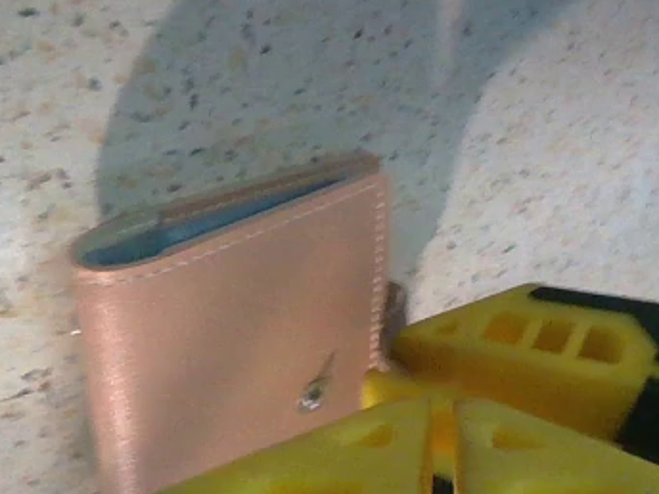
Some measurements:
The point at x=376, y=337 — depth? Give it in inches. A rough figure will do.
Approximately 8 in.
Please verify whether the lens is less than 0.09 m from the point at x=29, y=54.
No.
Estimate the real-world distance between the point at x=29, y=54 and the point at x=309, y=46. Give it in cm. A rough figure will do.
6 cm
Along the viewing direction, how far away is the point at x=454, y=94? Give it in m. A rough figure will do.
Looks like 0.20 m.
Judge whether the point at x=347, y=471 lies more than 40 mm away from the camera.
Yes.
